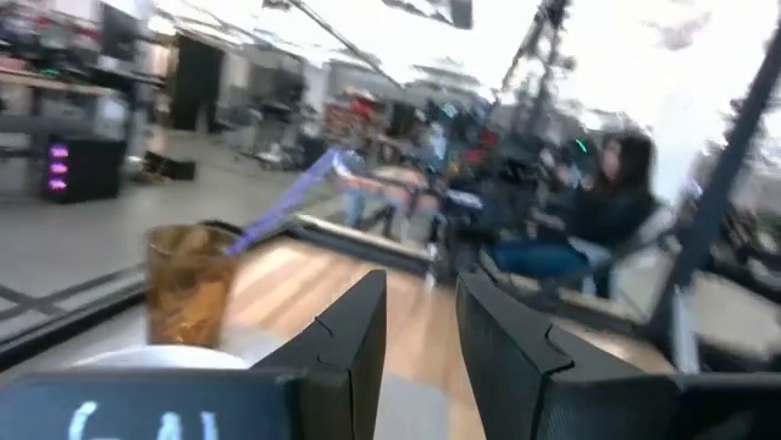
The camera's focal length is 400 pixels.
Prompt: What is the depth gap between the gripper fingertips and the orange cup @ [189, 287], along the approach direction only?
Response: 22.3 cm along the approach axis.

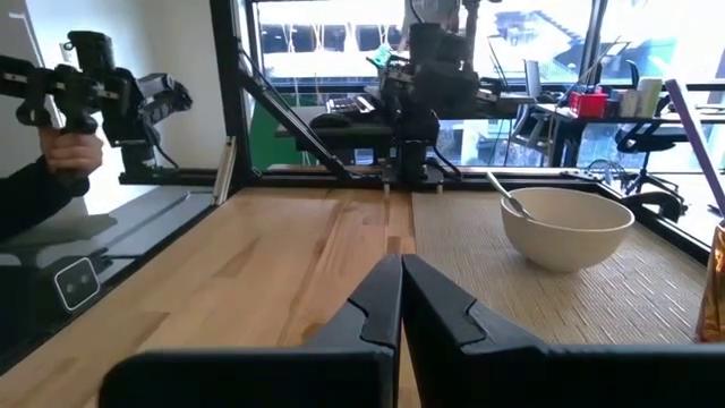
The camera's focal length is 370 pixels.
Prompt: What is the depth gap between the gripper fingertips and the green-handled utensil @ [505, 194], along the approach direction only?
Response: 39.0 cm along the approach axis.

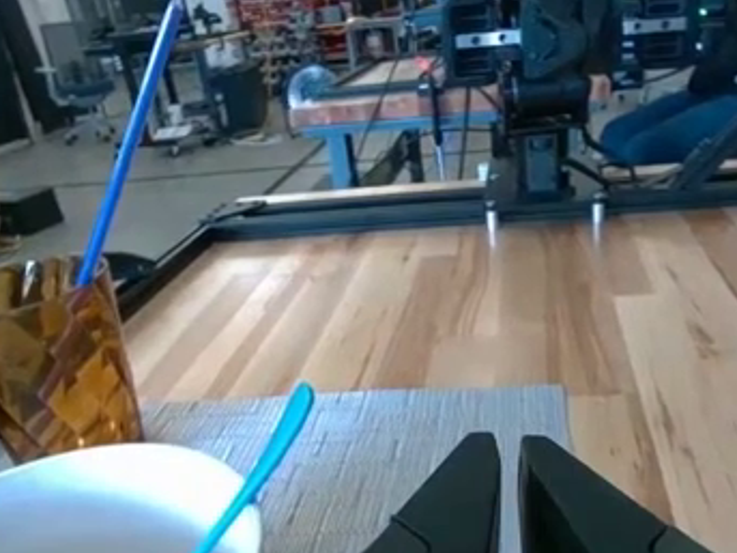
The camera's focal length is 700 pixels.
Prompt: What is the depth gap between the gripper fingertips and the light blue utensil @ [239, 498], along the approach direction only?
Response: 12.1 cm along the approach axis.

